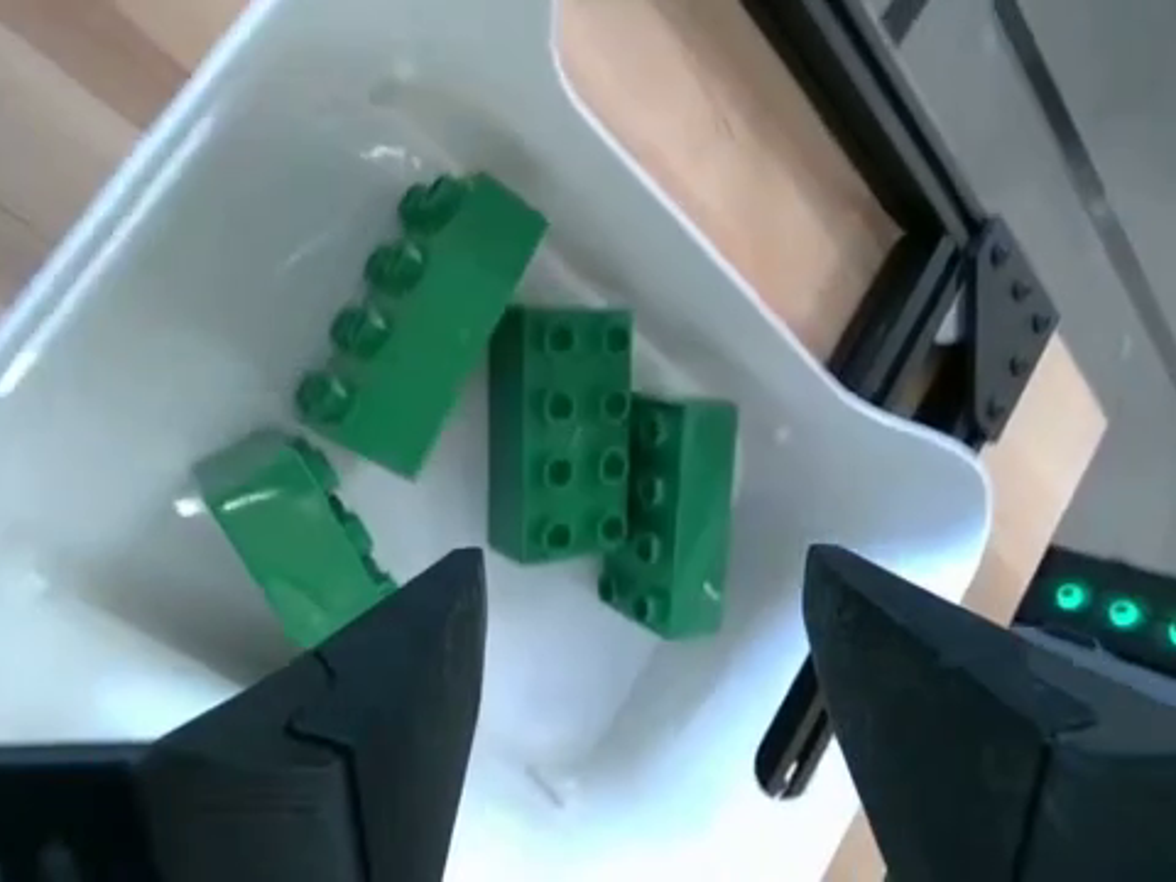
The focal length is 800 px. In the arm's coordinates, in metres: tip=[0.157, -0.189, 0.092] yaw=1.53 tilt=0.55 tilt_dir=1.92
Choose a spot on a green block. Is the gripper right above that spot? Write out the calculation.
Green block: pixel (376, 400)
Going straight down, the gripper lands at: (399, 454)
Gap right in the image ≈ -0.017 m
Gap up in the image ≈ 0.018 m
Image right, in the arm's axes = (cos(yaw), sin(yaw)) = (cos(1.53), sin(1.53)) = (0.041, 0.999)
Image up, in the arm's axes = (-sin(yaw), cos(yaw)) = (-0.999, 0.041)
Move = gap right × image right + gap up × image up = -0.017 × (0.041, 0.999) + 0.018 × (-0.999, 0.041) = (-0.019, -0.016) m
New position = tip + move = (0.157, -0.189) + (-0.019, -0.016) = (0.138, -0.205) m
Length of the move = √((-0.019)² + (-0.016)²) = 0.025 m
Lined up (within 0.02 m)? 0.025 ≥ 0.02, so no
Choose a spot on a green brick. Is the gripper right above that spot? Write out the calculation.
Green brick: pixel (300, 540)
Going straight down, the gripper lands at: (399, 454)
Gap right in the image ≈ -0.033 m
Gap up in the image ≈ -0.009 m
Image right, in the arm's axes = (cos(yaw), sin(yaw)) = (cos(1.53), sin(1.53)) = (0.041, 0.999)
Image up, in the arm's axes = (-sin(yaw), cos(yaw)) = (-0.999, 0.041)
Move = gap right × image right + gap up × image up = -0.033 × (0.041, 0.999) + (-0.009) × (-0.999, 0.041) = (0.008, -0.033) m
New position = tip + move = (0.157, -0.189) + (0.008, -0.033) = (0.165, -0.222) m
Length of the move = √(0.008² + (-0.033)²) = 0.034 m
Lined up (within 0.02 m)? 0.034 ≥ 0.02, so no
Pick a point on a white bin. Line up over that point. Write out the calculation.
White bin: pixel (37, 608)
Going straight down, the gripper lands at: (399, 454)
Gap right in the image ≈ -0.082 m
Gap up in the image ≈ -0.027 m
Image right, in the arm's axes = (cos(yaw), sin(yaw)) = (cos(1.53), sin(1.53)) = (0.041, 0.999)
Image up, in the arm's axes = (-sin(yaw), cos(yaw)) = (-0.999, 0.041)
Move = gap right × image right + gap up × image up = -0.082 × (0.041, 0.999) + (-0.027) × (-0.999, 0.041) = (0.024, -0.083) m
New position = tip + move = (0.157, -0.189) + (0.024, -0.083) = (0.181, -0.272) m
Length of the move = √(0.024² + (-0.083)²) = 0.086 m
Lined up before moving (within 0.02 m)? 0.086 ≥ 0.02, so no
